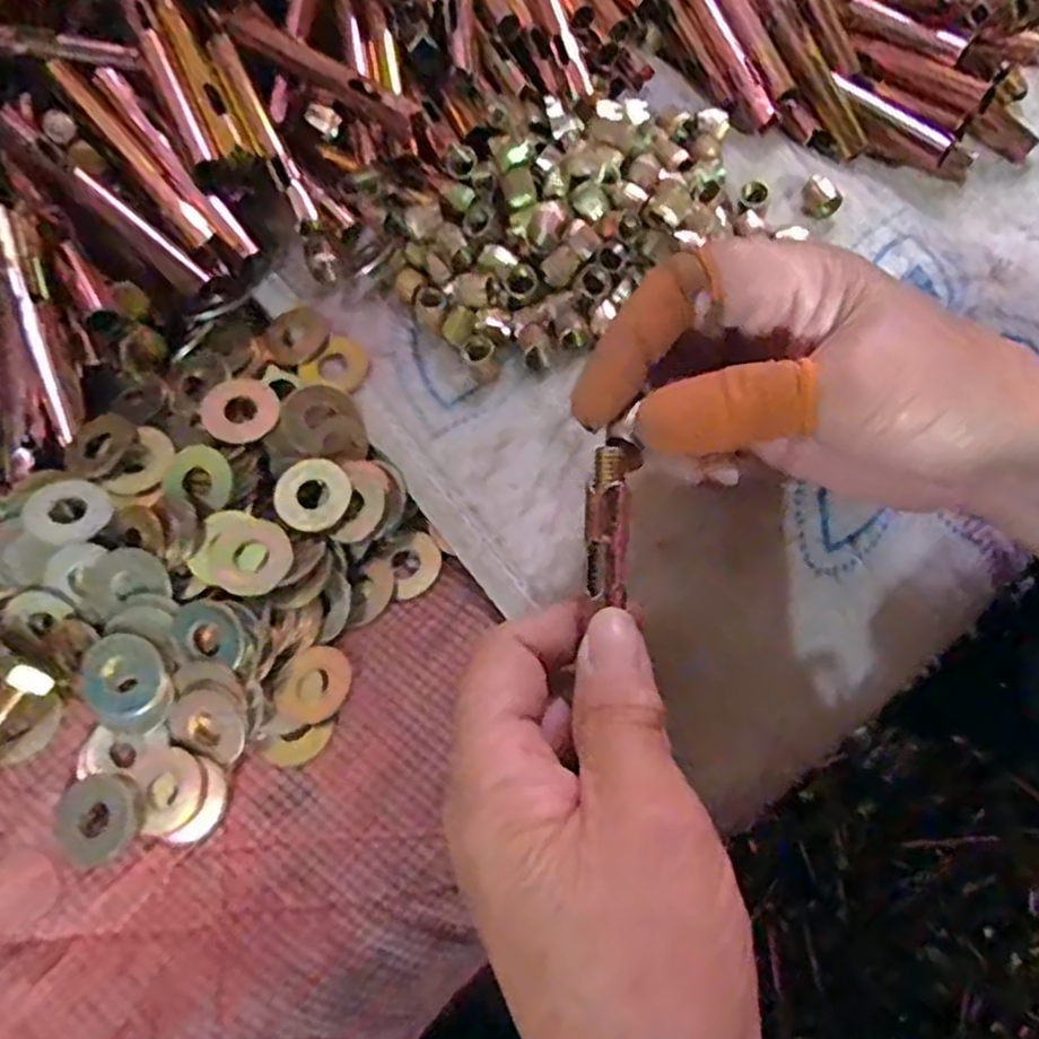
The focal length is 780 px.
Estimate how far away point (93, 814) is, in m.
0.228
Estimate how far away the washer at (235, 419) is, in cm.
26.6
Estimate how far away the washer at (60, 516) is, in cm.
25.0
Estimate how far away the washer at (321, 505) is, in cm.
25.9
